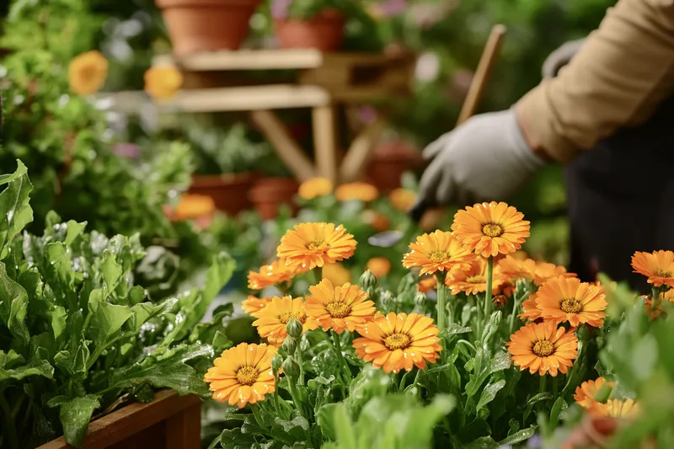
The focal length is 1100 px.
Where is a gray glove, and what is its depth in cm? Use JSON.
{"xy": [478, 162], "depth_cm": 167.2}
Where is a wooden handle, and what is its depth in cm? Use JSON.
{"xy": [482, 73], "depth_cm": 174.5}
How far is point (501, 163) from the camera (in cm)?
165.4
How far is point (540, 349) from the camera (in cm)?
116.6
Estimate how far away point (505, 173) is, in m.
1.662
